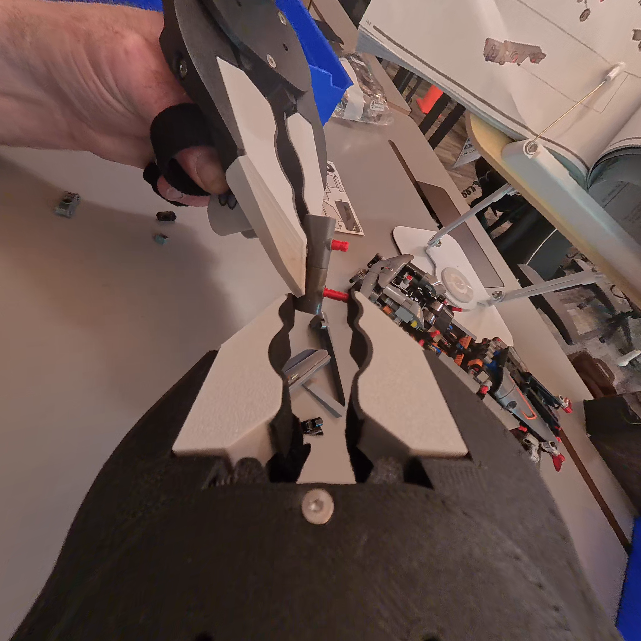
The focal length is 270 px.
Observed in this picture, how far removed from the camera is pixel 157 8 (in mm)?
215

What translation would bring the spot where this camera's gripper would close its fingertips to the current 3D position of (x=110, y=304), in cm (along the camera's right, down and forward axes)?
(-15.2, 0.3, 4.2)

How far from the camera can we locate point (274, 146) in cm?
12.5

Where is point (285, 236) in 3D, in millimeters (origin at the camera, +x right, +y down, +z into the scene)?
(-16, -39, 125)

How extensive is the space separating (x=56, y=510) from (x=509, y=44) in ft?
1.538

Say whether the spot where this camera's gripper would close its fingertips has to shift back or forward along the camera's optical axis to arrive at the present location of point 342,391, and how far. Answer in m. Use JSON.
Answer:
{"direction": "forward", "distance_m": 0.082}

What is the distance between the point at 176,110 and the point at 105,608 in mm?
160

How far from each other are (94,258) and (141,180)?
9.9 cm

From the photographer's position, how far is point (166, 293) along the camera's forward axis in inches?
8.52

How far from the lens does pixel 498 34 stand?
0.776ft

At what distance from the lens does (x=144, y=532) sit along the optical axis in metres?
0.046

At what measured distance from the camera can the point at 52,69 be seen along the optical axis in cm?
13.0

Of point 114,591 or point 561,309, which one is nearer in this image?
point 114,591

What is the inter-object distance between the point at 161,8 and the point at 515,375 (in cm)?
45.3

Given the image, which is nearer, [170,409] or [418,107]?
[170,409]

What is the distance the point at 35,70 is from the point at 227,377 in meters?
0.187

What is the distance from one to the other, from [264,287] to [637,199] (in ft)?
1.188

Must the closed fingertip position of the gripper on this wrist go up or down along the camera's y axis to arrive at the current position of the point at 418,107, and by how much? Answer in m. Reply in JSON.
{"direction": "up", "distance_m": 2.555}

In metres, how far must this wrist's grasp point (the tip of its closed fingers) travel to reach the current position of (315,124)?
0.103

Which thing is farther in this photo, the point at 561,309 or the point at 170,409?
the point at 561,309

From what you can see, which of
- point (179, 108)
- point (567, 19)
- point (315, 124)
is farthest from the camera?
point (567, 19)

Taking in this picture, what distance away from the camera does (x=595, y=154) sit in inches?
9.40

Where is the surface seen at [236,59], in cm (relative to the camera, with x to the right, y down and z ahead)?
(-3.8, -11.7, 12.0)

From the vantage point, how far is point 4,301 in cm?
16.8

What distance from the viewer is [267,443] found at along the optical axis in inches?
2.76

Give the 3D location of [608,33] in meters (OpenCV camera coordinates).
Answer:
(0.248, -0.247, 0.232)

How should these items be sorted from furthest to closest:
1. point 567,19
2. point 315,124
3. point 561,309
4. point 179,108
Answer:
point 561,309, point 567,19, point 315,124, point 179,108
